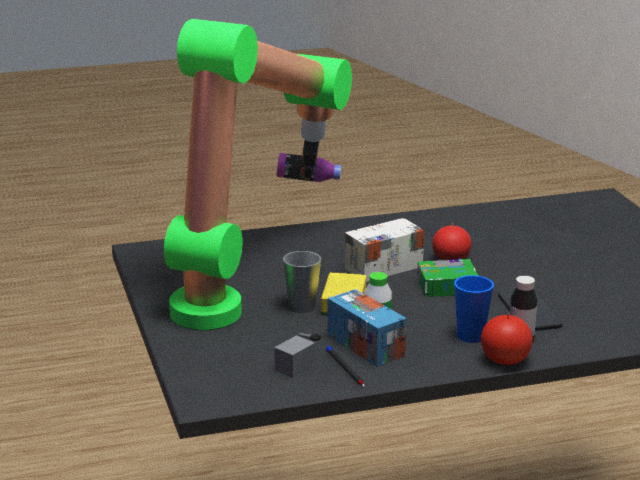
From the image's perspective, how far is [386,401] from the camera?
210.6cm

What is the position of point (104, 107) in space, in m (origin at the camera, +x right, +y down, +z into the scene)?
(-0.974, -0.599, 5.995)

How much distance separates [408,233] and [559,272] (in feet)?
0.976

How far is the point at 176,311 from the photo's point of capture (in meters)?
2.289

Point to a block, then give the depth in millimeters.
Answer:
(294, 356), 2124 millimeters

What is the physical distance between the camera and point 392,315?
2182 mm

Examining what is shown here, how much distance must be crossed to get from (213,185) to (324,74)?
384mm

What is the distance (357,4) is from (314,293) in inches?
175.09

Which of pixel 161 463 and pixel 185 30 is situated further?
pixel 161 463

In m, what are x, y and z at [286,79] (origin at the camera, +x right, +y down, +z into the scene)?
(-0.060, -0.286, 2.366)

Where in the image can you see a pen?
[344,365]

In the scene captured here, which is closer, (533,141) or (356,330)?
(356,330)

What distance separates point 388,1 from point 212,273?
432.1cm

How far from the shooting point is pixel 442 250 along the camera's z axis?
2.508 m

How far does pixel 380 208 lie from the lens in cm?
492.7

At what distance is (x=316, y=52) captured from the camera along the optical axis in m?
6.829

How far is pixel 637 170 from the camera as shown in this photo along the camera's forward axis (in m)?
5.221

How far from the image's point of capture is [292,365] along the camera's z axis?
2128 mm

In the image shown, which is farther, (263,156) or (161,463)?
(263,156)
